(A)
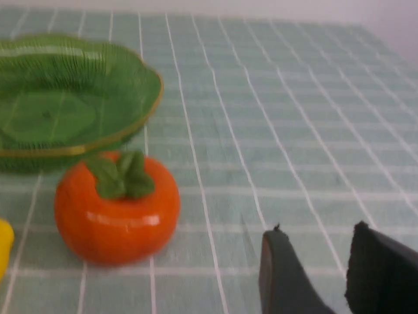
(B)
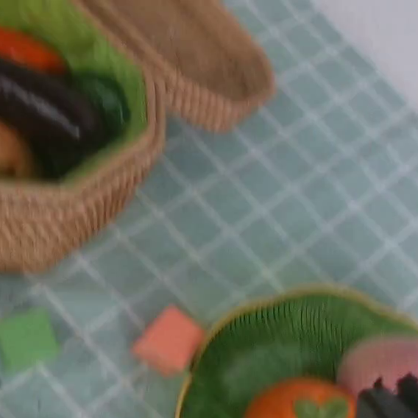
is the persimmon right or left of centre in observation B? right
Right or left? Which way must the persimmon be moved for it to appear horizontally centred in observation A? right
